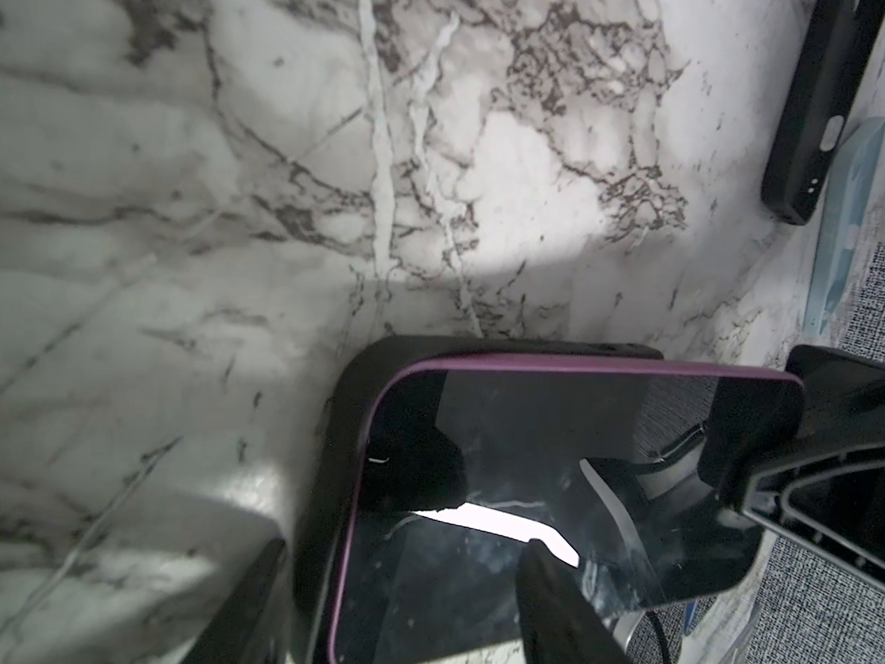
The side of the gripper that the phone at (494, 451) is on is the right.
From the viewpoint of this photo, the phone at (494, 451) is 4.1 inches away.
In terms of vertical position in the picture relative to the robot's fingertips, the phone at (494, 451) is further up.
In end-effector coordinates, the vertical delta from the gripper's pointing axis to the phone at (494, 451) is 0.5 inches up.
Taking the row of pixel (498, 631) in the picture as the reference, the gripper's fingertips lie above it.
